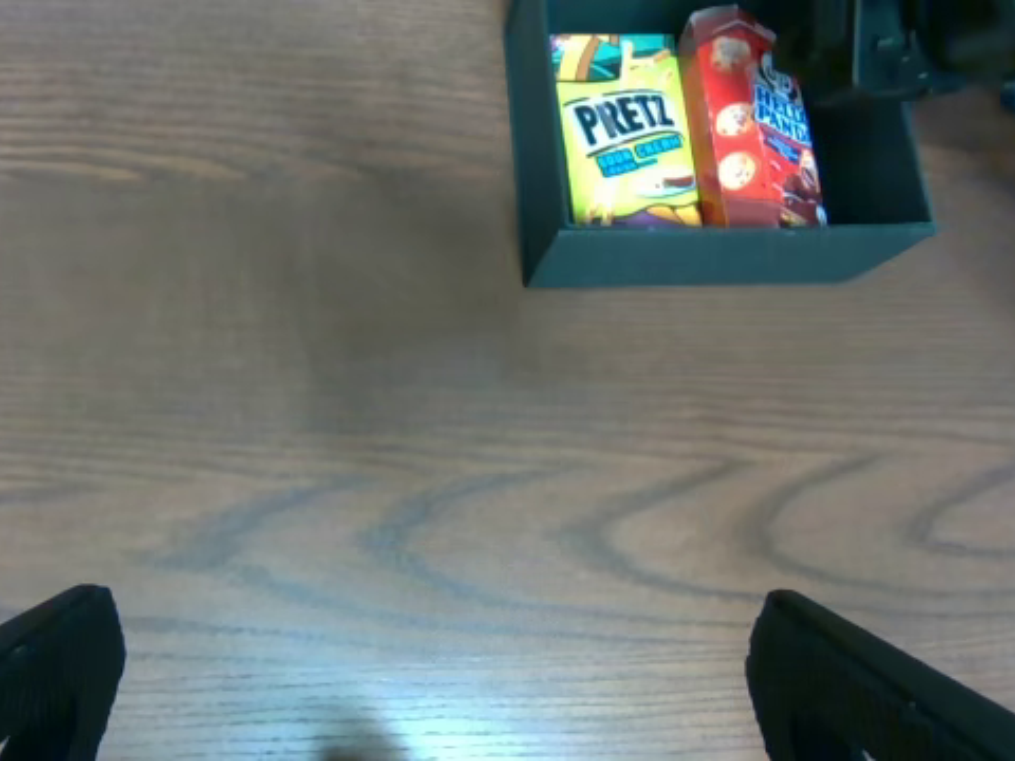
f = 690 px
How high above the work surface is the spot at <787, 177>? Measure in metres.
0.046
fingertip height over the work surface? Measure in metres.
0.277
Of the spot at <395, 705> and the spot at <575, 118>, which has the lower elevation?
spot at <395, 705>
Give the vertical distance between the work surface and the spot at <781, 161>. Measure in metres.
0.047
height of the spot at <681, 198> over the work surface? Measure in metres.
0.036
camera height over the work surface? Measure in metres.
0.378
